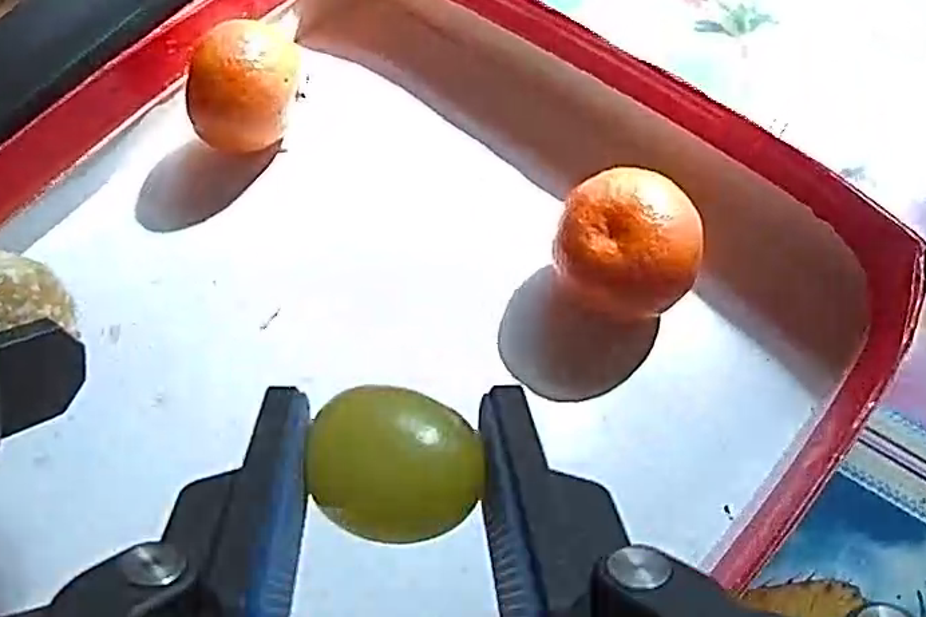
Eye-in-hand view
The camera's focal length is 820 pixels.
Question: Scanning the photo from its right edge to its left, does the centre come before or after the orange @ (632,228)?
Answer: after

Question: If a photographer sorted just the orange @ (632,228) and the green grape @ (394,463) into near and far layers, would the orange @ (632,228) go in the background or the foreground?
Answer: the background

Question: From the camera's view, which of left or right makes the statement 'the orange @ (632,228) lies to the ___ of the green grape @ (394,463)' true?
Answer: right

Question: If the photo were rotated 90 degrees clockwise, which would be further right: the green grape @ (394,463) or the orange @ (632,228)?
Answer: the orange

